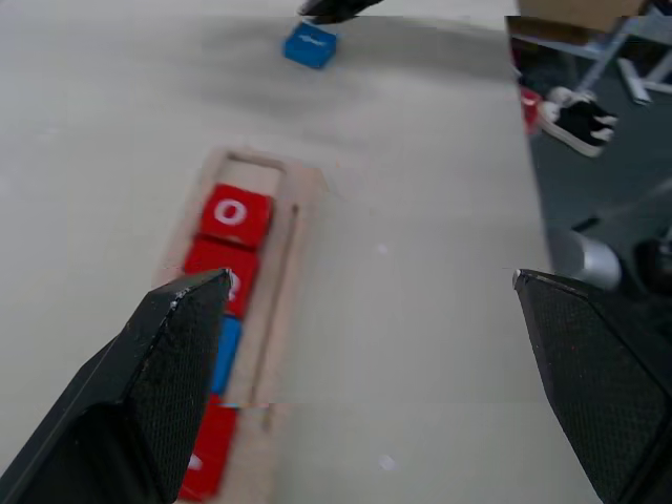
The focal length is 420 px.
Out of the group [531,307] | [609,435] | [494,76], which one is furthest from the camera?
[494,76]

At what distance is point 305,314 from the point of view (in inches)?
7.25

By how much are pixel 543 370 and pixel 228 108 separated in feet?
0.72

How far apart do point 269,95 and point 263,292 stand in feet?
0.45

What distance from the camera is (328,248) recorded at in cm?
20.5

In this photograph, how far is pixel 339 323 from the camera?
0.18 meters

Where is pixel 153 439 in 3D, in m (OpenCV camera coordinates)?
(-0.028, 0.028, 0.062)

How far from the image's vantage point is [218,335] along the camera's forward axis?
0.304ft

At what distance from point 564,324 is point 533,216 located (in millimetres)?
179

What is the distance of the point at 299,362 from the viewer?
6.77 inches

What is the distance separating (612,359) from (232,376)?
129 millimetres

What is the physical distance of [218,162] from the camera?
21.9cm

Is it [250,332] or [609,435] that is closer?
[609,435]

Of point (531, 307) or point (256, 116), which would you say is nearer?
point (531, 307)

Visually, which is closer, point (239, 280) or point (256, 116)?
point (239, 280)

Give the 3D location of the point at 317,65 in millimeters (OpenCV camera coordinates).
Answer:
(-12, -128, 277)

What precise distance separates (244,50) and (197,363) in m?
0.25

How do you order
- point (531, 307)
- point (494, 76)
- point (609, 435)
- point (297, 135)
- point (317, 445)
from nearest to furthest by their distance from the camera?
point (609, 435) → point (531, 307) → point (317, 445) → point (297, 135) → point (494, 76)

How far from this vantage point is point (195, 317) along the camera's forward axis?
79mm

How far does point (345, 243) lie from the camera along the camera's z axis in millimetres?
209

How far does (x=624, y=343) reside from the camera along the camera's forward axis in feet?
0.21

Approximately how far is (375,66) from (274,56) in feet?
0.23

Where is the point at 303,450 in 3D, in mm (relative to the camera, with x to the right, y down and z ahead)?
(-12, 74, 155)
